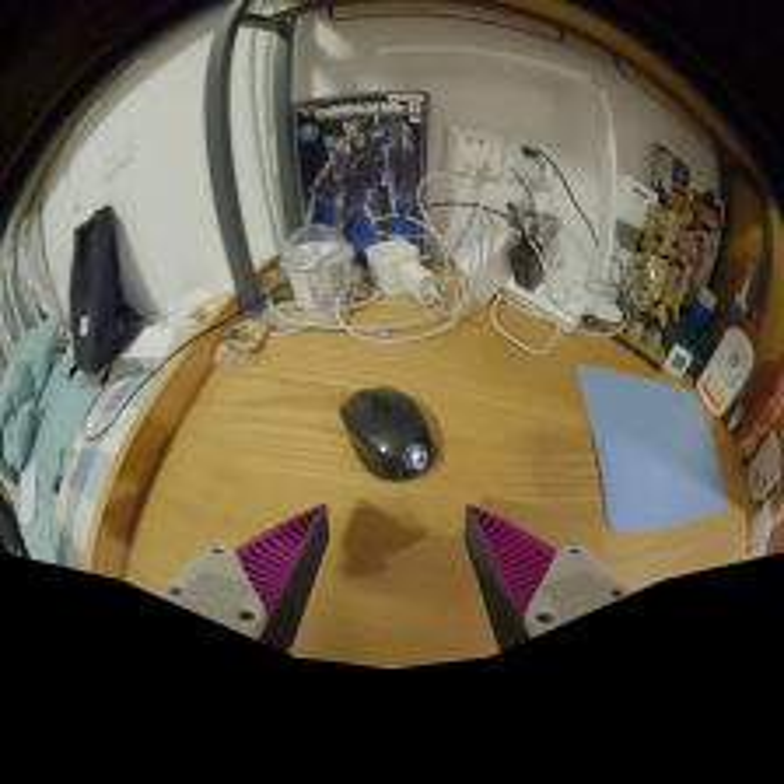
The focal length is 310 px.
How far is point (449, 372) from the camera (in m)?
0.324
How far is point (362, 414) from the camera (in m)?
0.253
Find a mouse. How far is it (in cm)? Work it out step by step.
Position in the image: (386, 432)
Edge pixels: (355, 450), (421, 417)
Size in pixels = √((421 - 355)² + (450 - 417)²) = 74 px
Actual size ≈ 5.9 cm
Depth = focal length × actual size / size in pixels = 310 × 5.9 / 74 = 24.7 cm
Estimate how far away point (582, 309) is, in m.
0.346
